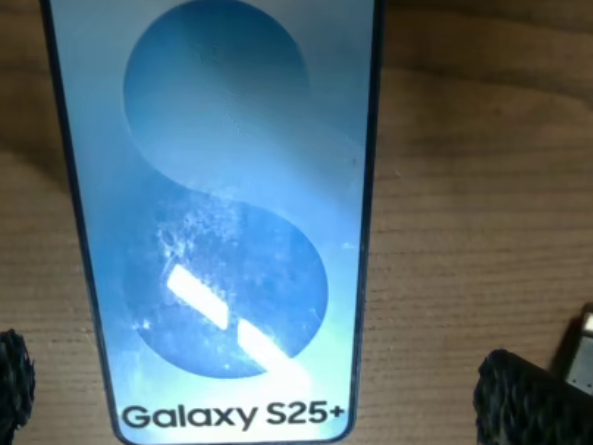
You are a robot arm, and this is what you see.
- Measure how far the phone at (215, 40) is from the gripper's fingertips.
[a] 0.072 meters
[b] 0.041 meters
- [a] 0.072 meters
